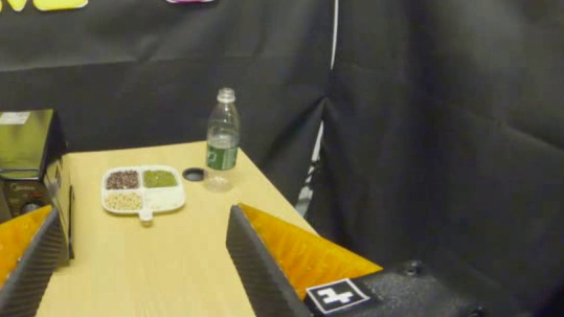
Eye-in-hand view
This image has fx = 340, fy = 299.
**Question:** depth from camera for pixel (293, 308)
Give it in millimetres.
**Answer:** 91 millimetres

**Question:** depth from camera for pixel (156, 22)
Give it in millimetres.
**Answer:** 769 millimetres

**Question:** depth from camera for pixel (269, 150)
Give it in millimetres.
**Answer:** 1148 millimetres

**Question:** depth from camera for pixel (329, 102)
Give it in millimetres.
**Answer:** 1167 millimetres

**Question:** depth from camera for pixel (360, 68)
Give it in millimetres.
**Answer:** 1016 millimetres

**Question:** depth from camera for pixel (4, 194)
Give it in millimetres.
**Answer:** 288 millimetres

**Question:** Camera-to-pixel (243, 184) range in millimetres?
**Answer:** 674 millimetres

